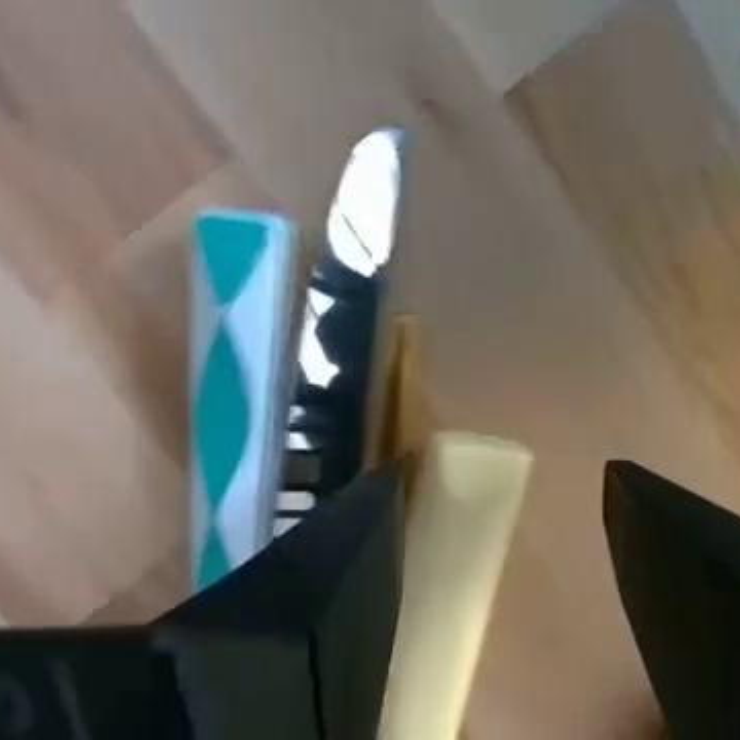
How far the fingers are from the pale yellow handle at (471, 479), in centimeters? 1.1 cm.
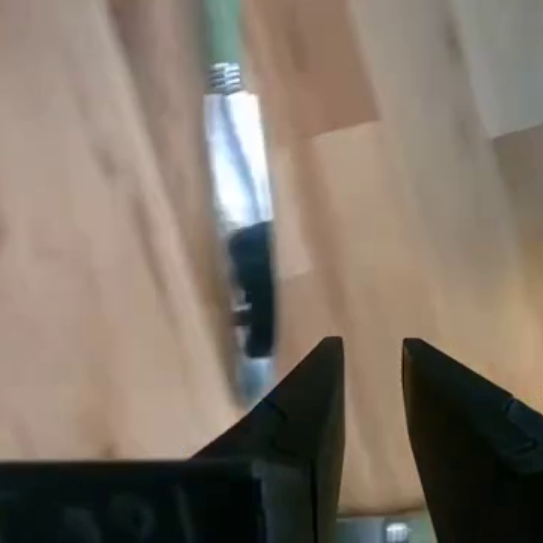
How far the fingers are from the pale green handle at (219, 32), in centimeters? 14.0 cm.
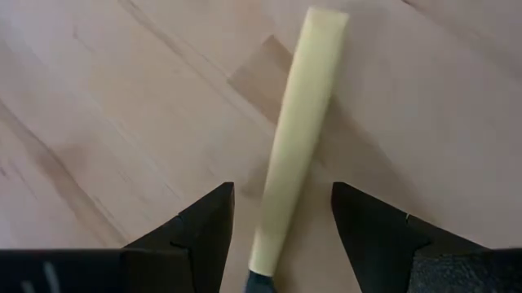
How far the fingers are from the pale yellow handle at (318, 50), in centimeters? 6.1 cm.
